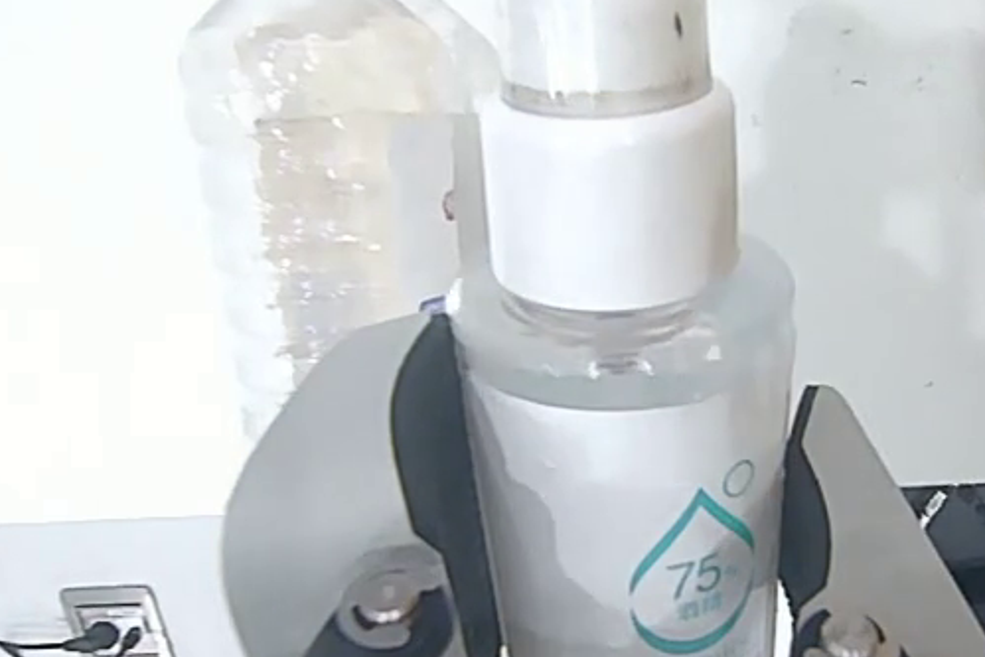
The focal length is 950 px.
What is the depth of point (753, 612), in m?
0.123
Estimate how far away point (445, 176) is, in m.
0.246
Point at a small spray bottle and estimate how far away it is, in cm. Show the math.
Pixel: (622, 320)
Edges: (456, 324), (790, 324)
Apparent size = 790 − 456 = 334 px
Physical size ≈ 3.8 cm
Depth = focal length × physical size ÷ apparent size = 950 × 3.8 ÷ 334 = 10.8 cm
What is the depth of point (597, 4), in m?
0.088
